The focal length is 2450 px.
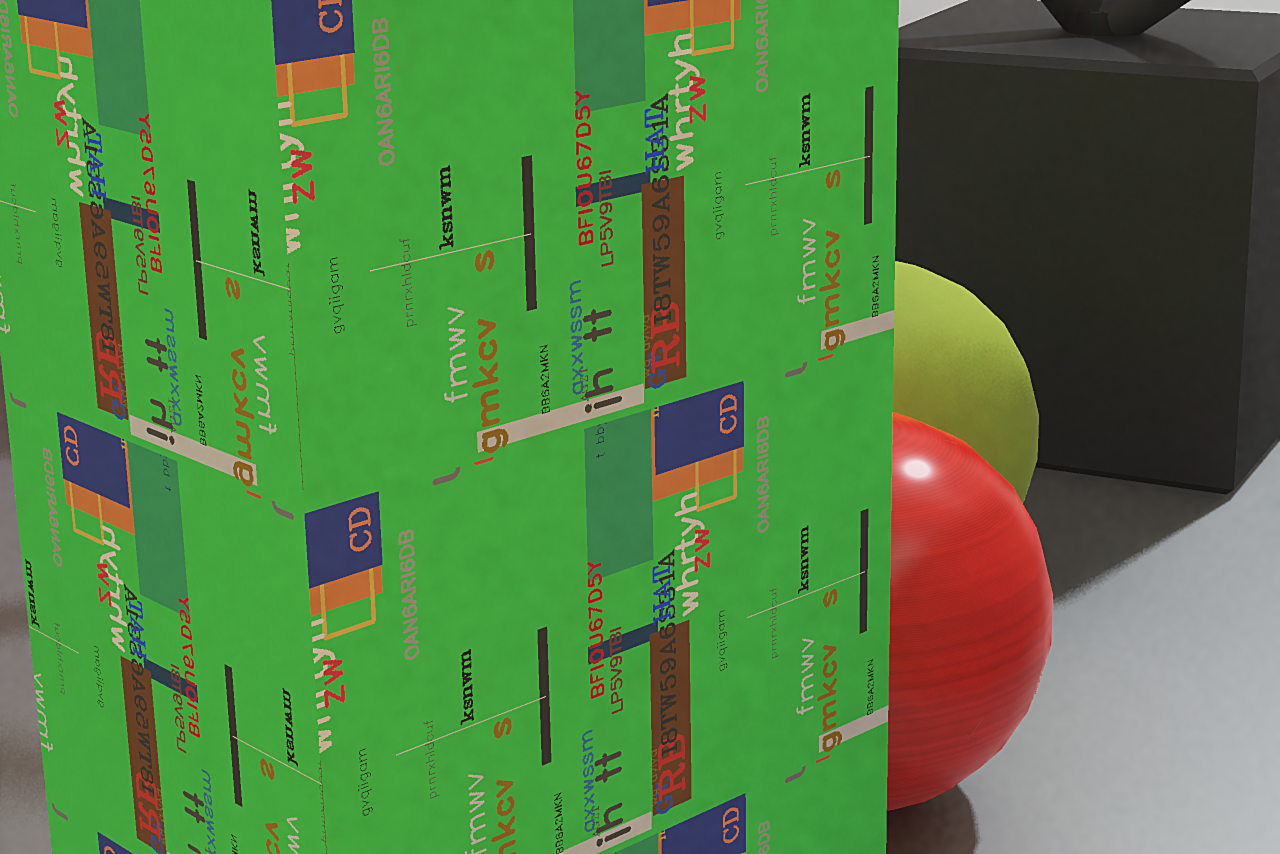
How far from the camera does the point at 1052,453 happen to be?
0.537 meters

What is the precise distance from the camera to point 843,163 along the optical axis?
290 millimetres

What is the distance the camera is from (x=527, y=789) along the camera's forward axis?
0.276 meters

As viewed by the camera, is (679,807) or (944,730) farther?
(944,730)

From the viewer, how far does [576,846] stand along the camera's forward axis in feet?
0.931

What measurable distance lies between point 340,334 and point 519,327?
24 millimetres

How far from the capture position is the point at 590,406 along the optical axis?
0.885 ft

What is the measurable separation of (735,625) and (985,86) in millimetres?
253

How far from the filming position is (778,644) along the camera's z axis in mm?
301

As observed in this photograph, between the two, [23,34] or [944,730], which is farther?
[944,730]

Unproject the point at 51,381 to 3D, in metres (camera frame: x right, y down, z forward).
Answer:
(-0.067, -0.005, 0.279)

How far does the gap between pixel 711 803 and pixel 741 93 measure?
0.284 ft

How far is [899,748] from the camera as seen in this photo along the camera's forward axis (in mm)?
360

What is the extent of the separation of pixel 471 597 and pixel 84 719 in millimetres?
58

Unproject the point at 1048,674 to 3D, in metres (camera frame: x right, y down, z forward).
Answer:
(0.073, 0.044, 0.436)

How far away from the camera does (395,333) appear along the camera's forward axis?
0.816 feet

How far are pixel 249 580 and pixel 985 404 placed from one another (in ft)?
0.693

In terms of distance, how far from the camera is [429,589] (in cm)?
25.9

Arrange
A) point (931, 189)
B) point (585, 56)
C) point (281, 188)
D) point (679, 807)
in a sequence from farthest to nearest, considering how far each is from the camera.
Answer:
point (931, 189) → point (679, 807) → point (585, 56) → point (281, 188)

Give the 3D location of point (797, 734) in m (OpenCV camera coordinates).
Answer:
(0.020, 0.039, 0.307)

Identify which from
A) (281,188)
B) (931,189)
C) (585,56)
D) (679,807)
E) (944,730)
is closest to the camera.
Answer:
(281,188)

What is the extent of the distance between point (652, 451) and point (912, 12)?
923 millimetres

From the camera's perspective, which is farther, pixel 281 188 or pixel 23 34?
pixel 23 34
